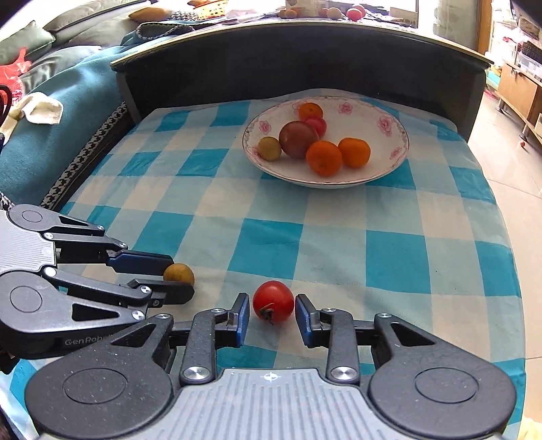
[request] Quick one: depth of the spot at pixel (137, 126)? Reply in plain English.
[reply] In this image, the depth of the spot at pixel (137, 126) is roughly 406 millimetres.
[request] Report the depth value at the spot at pixel (112, 326). Reply in plain English.
[reply] Seen from the camera, the spot at pixel (112, 326) lies at a depth of 99 millimetres.
[request] What is the distance between the spot at pixel (243, 363) and the glossy tomato near (273, 300), measured point to point? Reply in plain English.
[reply] The distance of the spot at pixel (243, 363) from the glossy tomato near (273, 300) is about 60 millimetres.
[request] Less than 300 millimetres from the camera: is that where the glossy tomato near (273, 300) is? Return a boolean.
[reply] true
